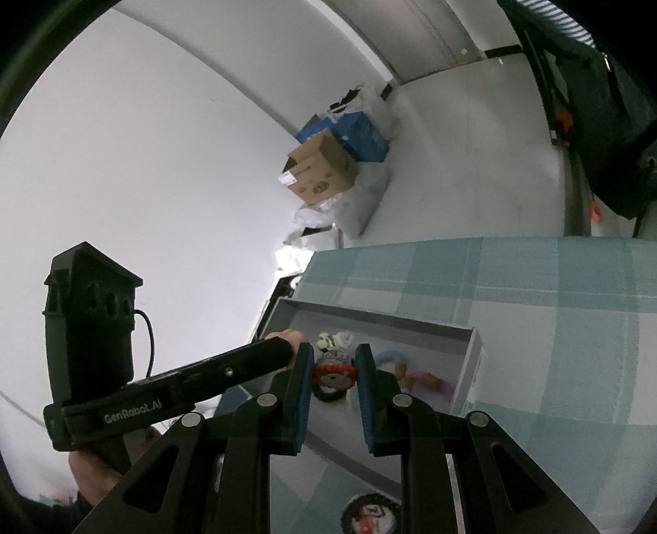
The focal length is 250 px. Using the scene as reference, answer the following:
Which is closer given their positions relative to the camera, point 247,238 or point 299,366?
point 299,366

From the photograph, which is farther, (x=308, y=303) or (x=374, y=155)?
(x=374, y=155)

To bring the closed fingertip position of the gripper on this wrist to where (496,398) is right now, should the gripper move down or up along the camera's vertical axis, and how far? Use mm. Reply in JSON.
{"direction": "down", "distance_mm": 38}

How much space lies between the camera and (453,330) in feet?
0.40

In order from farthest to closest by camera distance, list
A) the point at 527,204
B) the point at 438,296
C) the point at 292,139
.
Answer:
the point at 292,139, the point at 527,204, the point at 438,296

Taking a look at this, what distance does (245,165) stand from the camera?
3.174 ft

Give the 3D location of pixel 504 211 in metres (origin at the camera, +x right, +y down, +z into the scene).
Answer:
(0.513, -0.226, 0.621)

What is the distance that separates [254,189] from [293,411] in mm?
1097

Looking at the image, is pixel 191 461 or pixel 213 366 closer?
pixel 191 461

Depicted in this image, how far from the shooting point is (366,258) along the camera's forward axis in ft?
0.93

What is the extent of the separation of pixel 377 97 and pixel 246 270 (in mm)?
1181

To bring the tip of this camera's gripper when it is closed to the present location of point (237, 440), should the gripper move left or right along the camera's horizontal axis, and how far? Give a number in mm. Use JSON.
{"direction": "left", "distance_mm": 28}

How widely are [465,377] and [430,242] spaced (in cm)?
15.9

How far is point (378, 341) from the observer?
212 millimetres

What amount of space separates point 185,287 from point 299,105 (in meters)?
1.11

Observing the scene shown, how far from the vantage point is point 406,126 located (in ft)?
4.08

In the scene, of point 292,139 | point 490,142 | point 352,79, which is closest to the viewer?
point 490,142

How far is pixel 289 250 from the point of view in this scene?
1048 millimetres

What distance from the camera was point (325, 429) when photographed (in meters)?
0.20

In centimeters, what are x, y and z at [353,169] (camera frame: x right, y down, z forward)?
(8.1, -50.4, 101.5)

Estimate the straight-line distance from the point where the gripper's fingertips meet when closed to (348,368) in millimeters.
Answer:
19

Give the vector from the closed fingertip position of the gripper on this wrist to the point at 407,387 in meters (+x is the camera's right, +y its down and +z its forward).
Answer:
(0.049, 0.033, 0.030)

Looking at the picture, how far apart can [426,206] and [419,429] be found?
2.997 ft

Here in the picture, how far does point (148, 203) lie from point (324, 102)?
3.814 ft

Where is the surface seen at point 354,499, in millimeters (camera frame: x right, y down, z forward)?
(15, 158, 137)

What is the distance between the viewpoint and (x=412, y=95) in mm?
1444

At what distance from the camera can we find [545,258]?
0.15m
